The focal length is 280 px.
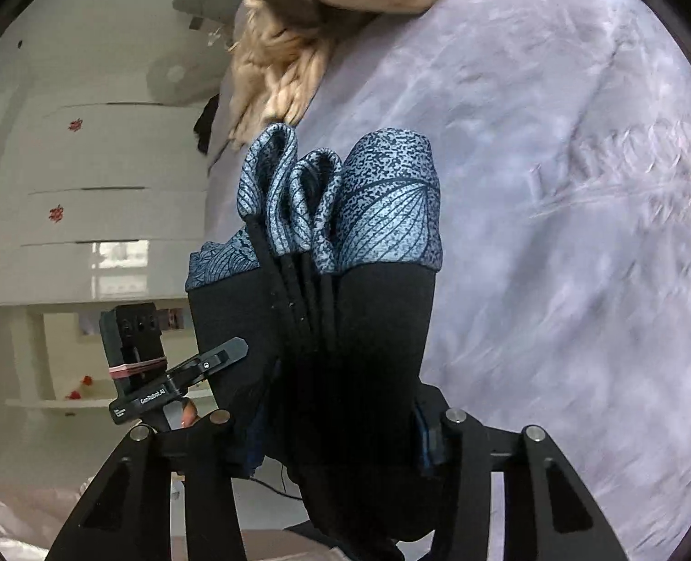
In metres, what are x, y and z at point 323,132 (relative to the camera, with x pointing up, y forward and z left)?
(0.212, 0.362, 0.030)

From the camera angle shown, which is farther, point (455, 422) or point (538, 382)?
point (538, 382)

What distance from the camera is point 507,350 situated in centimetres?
15.6

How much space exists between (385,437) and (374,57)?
0.381 metres

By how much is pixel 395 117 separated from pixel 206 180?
1.983 m

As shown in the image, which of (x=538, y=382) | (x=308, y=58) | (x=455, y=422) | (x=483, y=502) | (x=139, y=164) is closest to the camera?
(x=483, y=502)

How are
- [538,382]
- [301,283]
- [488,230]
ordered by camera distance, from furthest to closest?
[488,230] → [538,382] → [301,283]

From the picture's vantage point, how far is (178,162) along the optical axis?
167.5 cm

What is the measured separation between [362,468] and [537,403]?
11.9cm

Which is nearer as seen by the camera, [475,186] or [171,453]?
[171,453]

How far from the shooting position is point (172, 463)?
0.057 metres

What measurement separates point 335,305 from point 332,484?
0.072 m

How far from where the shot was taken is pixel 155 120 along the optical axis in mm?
1540

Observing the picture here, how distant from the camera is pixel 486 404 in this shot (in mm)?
161

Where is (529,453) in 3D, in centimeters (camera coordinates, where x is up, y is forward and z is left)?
(-4.5, 5.3, -5.0)

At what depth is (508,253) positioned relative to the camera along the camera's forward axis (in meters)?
0.164

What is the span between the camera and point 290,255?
4.16 inches

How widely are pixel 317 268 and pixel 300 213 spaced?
0.024 metres

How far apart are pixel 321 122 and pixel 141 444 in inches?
16.62

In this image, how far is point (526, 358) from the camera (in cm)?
14.3

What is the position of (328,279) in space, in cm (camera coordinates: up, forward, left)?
(0.0, 10.1, 0.6)

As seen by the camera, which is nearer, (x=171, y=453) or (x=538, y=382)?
(x=171, y=453)

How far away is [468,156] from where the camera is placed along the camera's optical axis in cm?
18.9
